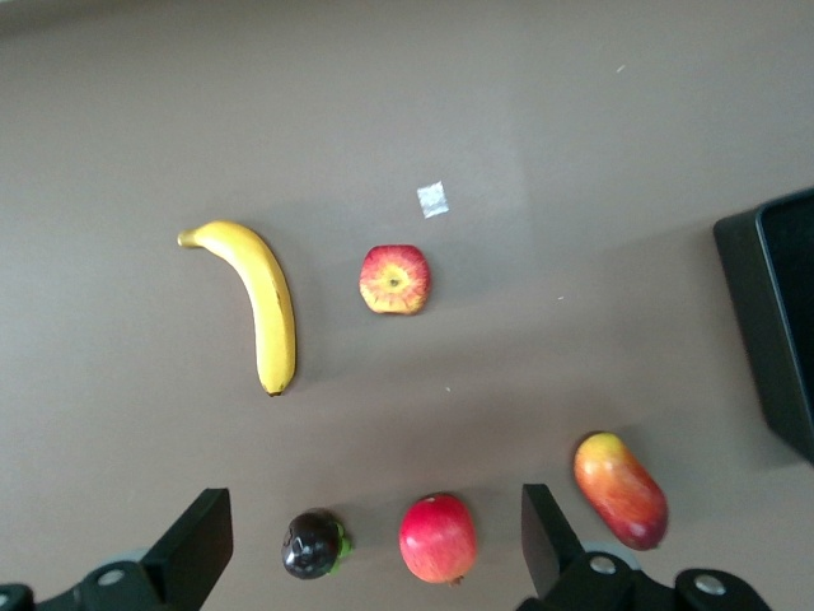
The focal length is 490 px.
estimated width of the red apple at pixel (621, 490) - 6.0 cm
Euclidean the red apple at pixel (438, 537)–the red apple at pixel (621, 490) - 17.7 cm
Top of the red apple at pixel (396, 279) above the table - 6.2 cm
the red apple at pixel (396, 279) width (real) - 6.3 cm
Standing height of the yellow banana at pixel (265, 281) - 3.3 cm
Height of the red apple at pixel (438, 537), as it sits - 6.6 cm
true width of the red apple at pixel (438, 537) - 7.4 cm
